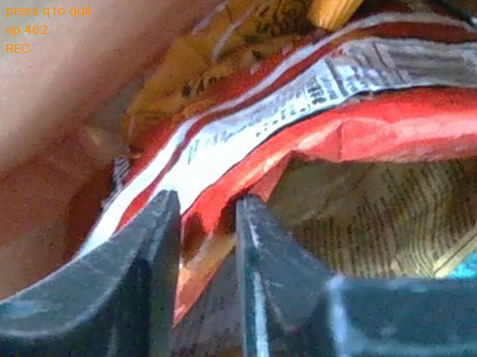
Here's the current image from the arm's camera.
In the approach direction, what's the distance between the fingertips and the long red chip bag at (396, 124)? around 0.012 m
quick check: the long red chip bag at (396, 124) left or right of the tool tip right
